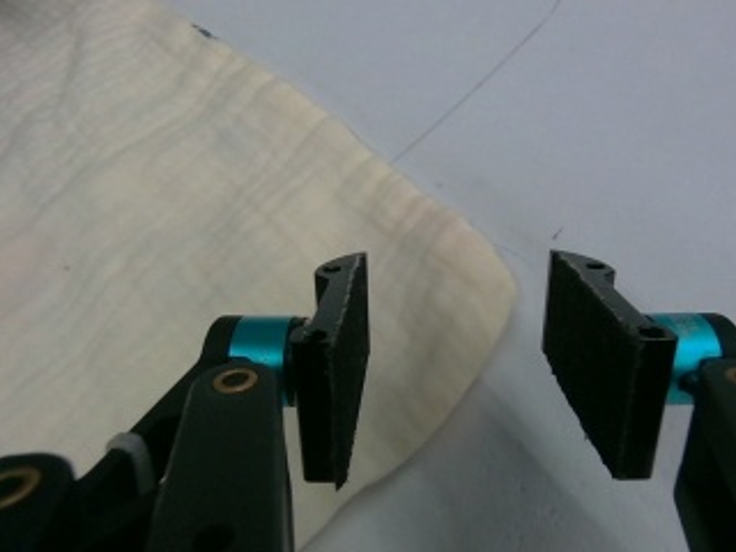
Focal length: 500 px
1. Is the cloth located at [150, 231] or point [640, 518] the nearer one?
point [640, 518]
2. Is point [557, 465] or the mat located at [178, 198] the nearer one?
point [557, 465]
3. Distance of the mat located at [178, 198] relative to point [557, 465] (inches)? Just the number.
6
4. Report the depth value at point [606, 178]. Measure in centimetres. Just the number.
14
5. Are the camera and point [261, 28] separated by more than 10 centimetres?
Yes
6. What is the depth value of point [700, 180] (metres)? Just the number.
0.13
